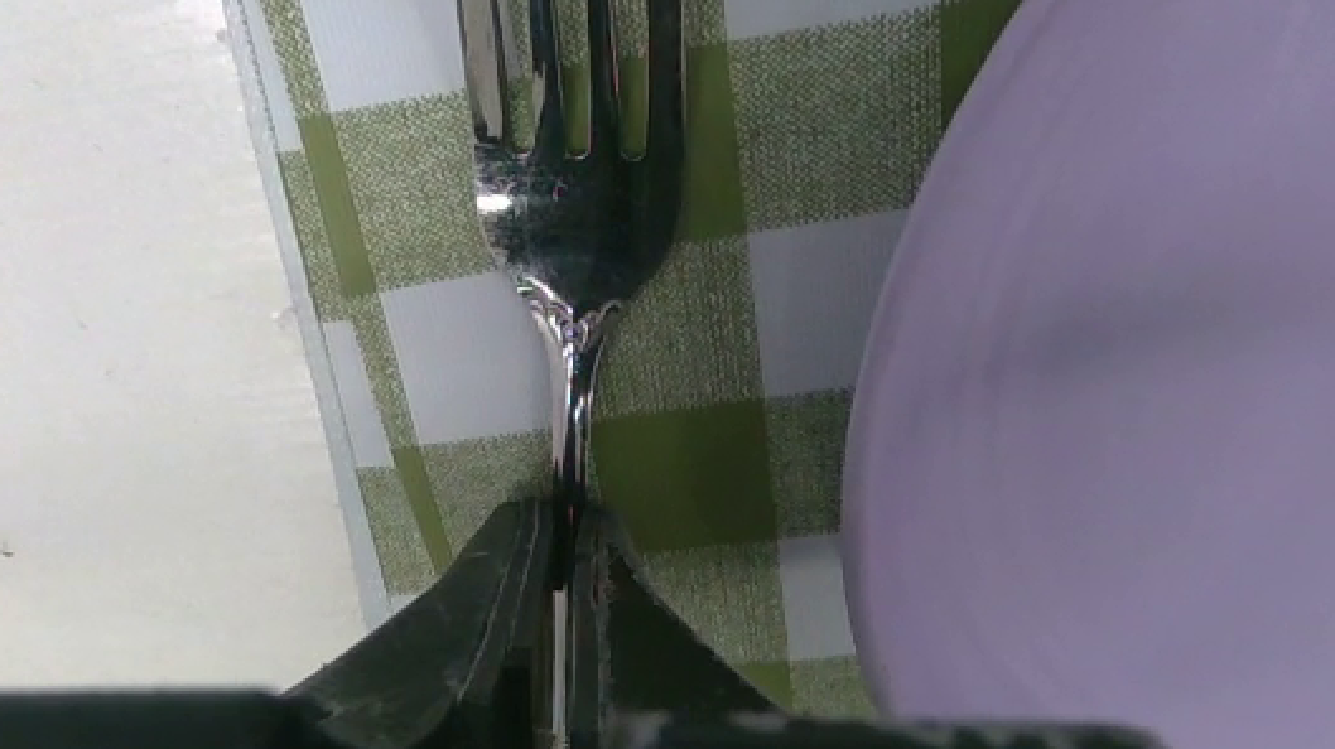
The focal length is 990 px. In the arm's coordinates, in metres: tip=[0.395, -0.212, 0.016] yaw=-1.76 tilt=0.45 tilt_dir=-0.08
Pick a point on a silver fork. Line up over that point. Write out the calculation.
Silver fork: at (576, 177)
Going straight down, the gripper lands at: (568, 520)
Gap right in the picture ≈ 0.003 m
Gap up in the picture ≈ 0.053 m
Picture right, in the arm's axes = (cos(yaw), sin(yaw)) = (cos(-1.76), sin(-1.76)) = (-0.188, -0.982)
Picture up, in the arm's axes = (-sin(yaw), cos(yaw)) = (0.982, -0.188)
Move = gap right * picture right + gap up * picture up = 0.003 * (-0.188, -0.982) + 0.053 * (0.982, -0.188) = (0.051, -0.013) m
Target = tip + move = (0.395, -0.212) + (0.051, -0.013) = (0.446, -0.225) m
Distance to move = sqrt(0.051^2 + (-0.013)^2) = 0.053 m
Lined up already (within 0.02 m)? 0.053 >= 0.02, so no
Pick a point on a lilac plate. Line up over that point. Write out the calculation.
Lilac plate: at (1144, 432)
Going straight down, the gripper lands at: (568, 520)
Gap right in the picture ≈ 0.080 m
Gap up in the picture ≈ 0.018 m
Picture right, in the arm's axes = (cos(yaw), sin(yaw)) = (cos(-1.76), sin(-1.76)) = (-0.188, -0.982)
Picture up, in the arm's axes = (-sin(yaw), cos(yaw)) = (0.982, -0.188)
Move = gap right * picture right + gap up * picture up = 0.080 * (-0.188, -0.982) + 0.018 * (0.982, -0.188) = (0.003, -0.082) m
Target = tip + move = (0.395, -0.212) + (0.003, -0.082) = (0.398, -0.294) m
Distance to move = sqrt(0.003^2 + (-0.082)^2) = 0.082 m
Lined up already (within 0.02 m)? 0.082 >= 0.02, so no
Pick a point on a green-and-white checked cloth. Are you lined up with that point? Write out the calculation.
Green-and-white checked cloth: at (778, 129)
Going straight down, the gripper lands at: (568, 520)
Gap right in the picture ≈ 0.028 m
Gap up in the picture ≈ 0.057 m
Picture right, in the arm's axes = (cos(yaw), sin(yaw)) = (cos(-1.76), sin(-1.76)) = (-0.188, -0.982)
Picture up, in the arm's axes = (-sin(yaw), cos(yaw)) = (0.982, -0.188)
Move = gap right * picture right + gap up * picture up = 0.028 * (-0.188, -0.982) + 0.057 * (0.982, -0.188) = (0.051, -0.038) m
Target = tip + move = (0.395, -0.212) + (0.051, -0.038) = (0.446, -0.250) m
Distance to move = sqrt(0.051^2 + (-0.038)^2) = 0.064 m
Lined up (within 0.02 m)? 0.064 >= 0.02, so no
